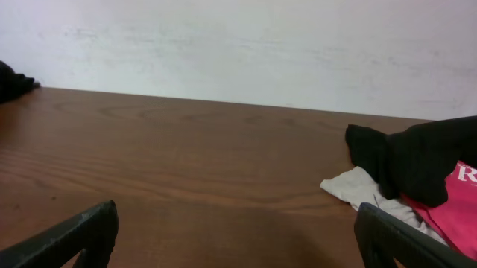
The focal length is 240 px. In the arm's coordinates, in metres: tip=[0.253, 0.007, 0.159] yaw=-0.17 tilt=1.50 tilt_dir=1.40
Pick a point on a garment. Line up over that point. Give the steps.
Garment: pixel (417, 159)
Where the gripper would land: below the image
Error right in the image ≈ 0.228 m
Error up in the image ≈ 0.183 m
Image right, in the arm's axes = (cos(yaw), sin(yaw)) = (cos(-0.17), sin(-0.17)) = (0.986, -0.169)
Image up, in the arm's axes = (-sin(yaw), cos(yaw)) = (0.169, 0.986)
Move = error right × image right + error up × image up = 0.228 × (0.986, -0.169) + 0.183 × (0.169, 0.986) = (0.256, 0.142) m
Goal = tip + move = (0.253, 0.007) + (0.256, 0.142) = (0.509, 0.149) m
Length of the move = √(0.256² + 0.142²) = 0.293 m
Already lined up (within 0.02 m)? 0.293 ≥ 0.02, so no
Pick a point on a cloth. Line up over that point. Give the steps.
Cloth: pixel (358, 189)
Where the gripper would land: below the image
Error right in the image ≈ 0.180 m
Error up in the image ≈ 0.205 m
Image right, in the arm's axes = (cos(yaw), sin(yaw)) = (cos(-0.17), sin(-0.17)) = (0.986, -0.169)
Image up, in the arm's axes = (-sin(yaw), cos(yaw)) = (0.169, 0.986)
Move = error right × image right + error up × image up = 0.180 × (0.986, -0.169) + 0.205 × (0.169, 0.986) = (0.212, 0.172) m
Goal = tip + move = (0.253, 0.007) + (0.212, 0.172) = (0.465, 0.179) m
Length of the move = √(0.212² + 0.172²) = 0.273 m
Already lined up (within 0.02 m)? 0.273 ≥ 0.02, so no
